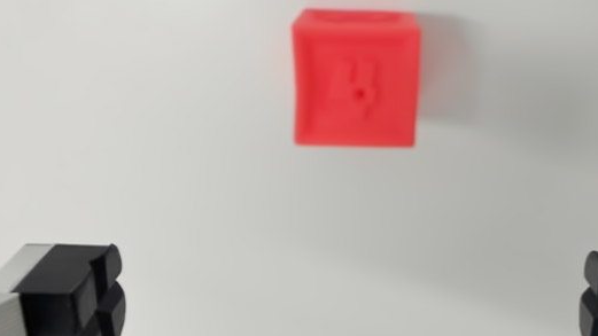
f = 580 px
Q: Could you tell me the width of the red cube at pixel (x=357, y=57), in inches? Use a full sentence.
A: The true width of the red cube at pixel (x=357, y=57) is 2.1 in.
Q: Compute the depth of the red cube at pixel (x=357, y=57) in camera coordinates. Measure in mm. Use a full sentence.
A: Along the camera's viewing axis, the red cube at pixel (x=357, y=57) is 249 mm out.
